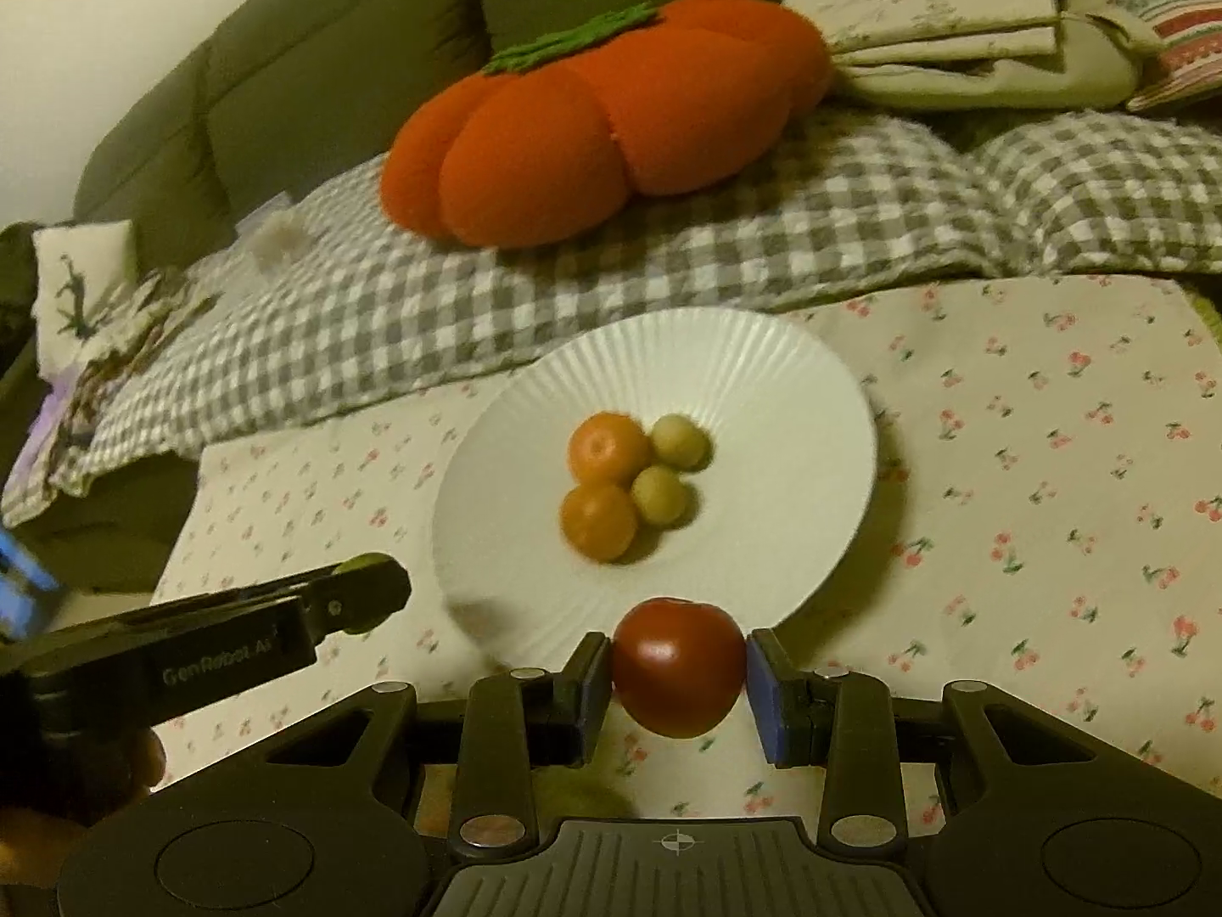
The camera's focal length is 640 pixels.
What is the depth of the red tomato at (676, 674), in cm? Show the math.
True size ≈ 3.1 cm
Endpoints: (671, 737), (684, 600)
Apparent size = √((684 - 671)² + (737 - 600)²) = 138 px
Depth = focal length × true size / apparent size = 640 × 3.1 / 138 = 14.4 cm
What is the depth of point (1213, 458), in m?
0.23
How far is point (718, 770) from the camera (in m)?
0.23
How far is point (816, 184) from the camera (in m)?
0.39
